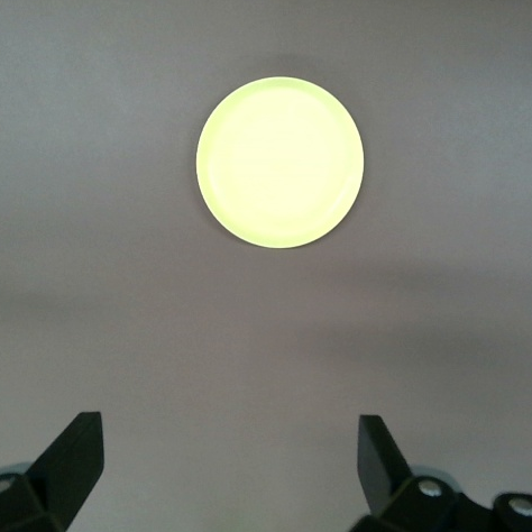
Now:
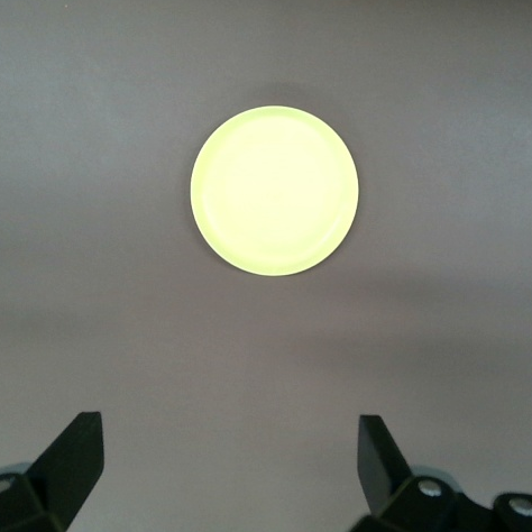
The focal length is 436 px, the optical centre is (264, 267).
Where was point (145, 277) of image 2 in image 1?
[150, 249]
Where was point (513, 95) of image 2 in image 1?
[520, 68]
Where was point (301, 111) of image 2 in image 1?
[307, 82]
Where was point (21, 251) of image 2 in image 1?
[28, 222]
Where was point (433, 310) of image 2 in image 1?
[436, 283]
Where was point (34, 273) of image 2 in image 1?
[40, 244]
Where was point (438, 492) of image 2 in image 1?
on the gripper
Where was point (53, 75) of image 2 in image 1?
[58, 44]
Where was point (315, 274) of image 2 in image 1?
[320, 248]
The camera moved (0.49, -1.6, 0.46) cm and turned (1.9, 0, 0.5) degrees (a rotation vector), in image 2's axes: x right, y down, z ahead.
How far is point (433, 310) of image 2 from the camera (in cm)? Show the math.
In image 1: (436, 283)
Lens distortion: small
Without the rotation = (436, 283) rotated by (-1.9, 0, -0.5) degrees = (436, 296)
Parallax in y = 296 - 310 = -14 px
Pixels from centre = 296 - 267 = 29 px
Depth = (focal length * move down - pixels from centre * move ahead) / parallax = (436 * (-1.6) - 29 * 0.46) / (-14) = (-697.6 - 13.34) / (-14) = -710.94 / (-14) = 50.8 cm
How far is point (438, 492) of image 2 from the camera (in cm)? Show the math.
In image 1: it moves with the camera, so can't triangulate
Depth: about 10.2 cm
